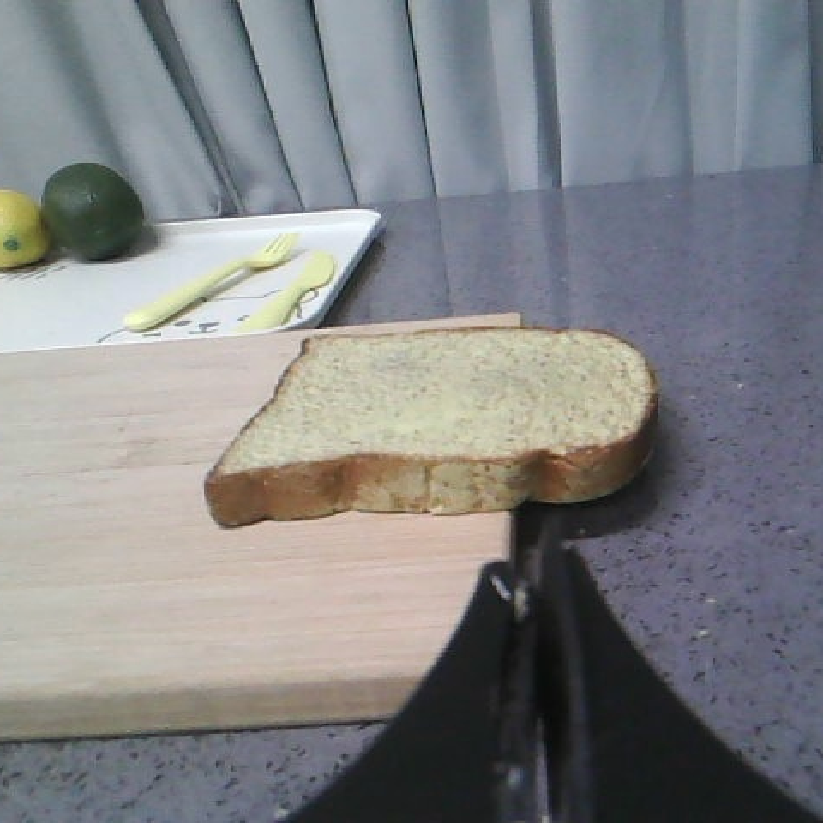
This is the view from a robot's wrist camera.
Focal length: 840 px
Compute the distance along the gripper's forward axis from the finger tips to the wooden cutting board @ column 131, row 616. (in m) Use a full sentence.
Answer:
The forward distance from the fingertips along the gripper's pointing direction to the wooden cutting board @ column 131, row 616 is 0.098 metres.
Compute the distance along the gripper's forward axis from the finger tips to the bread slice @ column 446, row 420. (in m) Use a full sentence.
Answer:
The forward distance from the fingertips along the gripper's pointing direction to the bread slice @ column 446, row 420 is 0.164 metres.
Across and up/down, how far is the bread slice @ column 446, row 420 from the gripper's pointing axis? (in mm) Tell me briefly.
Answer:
It's 29 millimetres left and 38 millimetres down.
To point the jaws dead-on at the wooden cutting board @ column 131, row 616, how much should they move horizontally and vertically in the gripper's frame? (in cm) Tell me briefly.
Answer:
The gripper should go 11.0 centimetres left and 6.9 centimetres down.
